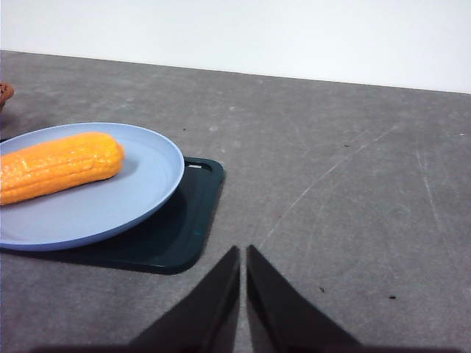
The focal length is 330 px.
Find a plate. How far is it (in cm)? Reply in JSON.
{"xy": [87, 213], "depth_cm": 29.9}
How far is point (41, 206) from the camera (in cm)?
30.1
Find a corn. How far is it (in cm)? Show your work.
Position in the image: (45, 168)
Opposite edges: (52, 140), (65, 189)
Size in pixels = sqrt((65 - 52)**2 + (189 - 140)**2) = 51 px
Real size ~ 4.8 cm
Distance = focal length * real size / size in pixels = 330 * 4.8 / 51 = 31.1 cm
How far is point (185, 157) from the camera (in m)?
0.40
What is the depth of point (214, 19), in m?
0.66
